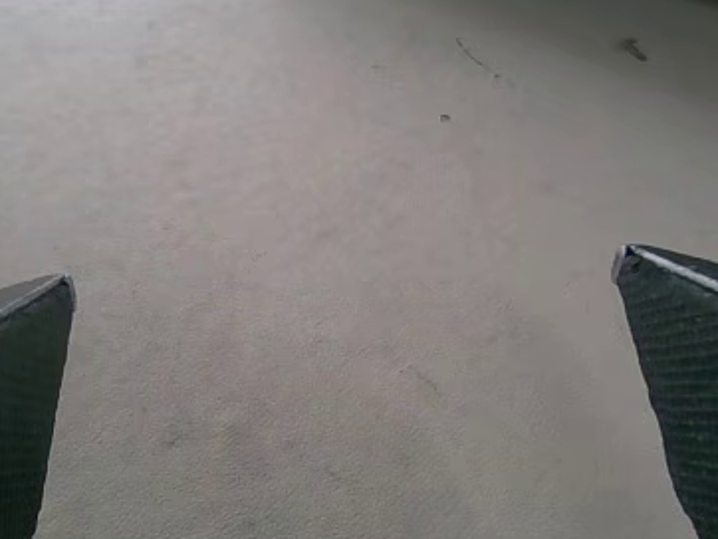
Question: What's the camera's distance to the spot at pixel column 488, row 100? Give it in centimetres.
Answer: roughly 18.1 centimetres

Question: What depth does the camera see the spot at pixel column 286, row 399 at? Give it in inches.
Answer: roughly 5.2 inches

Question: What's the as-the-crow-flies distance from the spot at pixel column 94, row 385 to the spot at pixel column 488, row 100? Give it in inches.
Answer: roughly 4.2 inches

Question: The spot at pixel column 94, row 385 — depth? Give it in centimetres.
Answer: roughly 12.9 centimetres

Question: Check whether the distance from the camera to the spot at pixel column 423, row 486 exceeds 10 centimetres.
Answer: yes

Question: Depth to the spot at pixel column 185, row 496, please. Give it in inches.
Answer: roughly 4.7 inches

